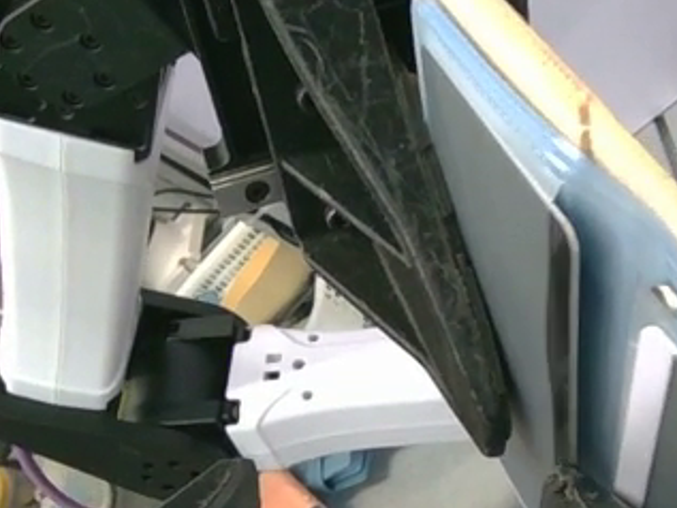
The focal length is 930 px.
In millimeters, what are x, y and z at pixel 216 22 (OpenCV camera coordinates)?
(-24, -46, 194)

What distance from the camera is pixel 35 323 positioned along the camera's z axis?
0.40m

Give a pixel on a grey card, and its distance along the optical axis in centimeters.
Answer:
(490, 248), 14.4 centimeters

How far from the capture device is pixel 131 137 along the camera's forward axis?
1.056ft

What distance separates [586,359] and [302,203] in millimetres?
96

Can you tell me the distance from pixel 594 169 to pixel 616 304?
1.7cm

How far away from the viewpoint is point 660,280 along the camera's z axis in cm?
9.8

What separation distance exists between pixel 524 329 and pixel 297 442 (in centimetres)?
33.3

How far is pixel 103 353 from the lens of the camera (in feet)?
1.36

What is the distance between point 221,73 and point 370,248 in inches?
1.95

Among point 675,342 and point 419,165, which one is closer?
point 675,342

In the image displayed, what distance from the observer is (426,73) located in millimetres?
144

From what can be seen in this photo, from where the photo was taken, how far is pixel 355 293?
0.20 meters

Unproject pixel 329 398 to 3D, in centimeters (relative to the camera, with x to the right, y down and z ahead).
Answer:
(-0.3, 7.0, 44.6)

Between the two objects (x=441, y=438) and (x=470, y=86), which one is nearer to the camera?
(x=470, y=86)

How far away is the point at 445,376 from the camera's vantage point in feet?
0.56

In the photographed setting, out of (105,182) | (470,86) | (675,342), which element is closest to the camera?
(675,342)

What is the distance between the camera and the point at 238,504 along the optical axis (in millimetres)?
128
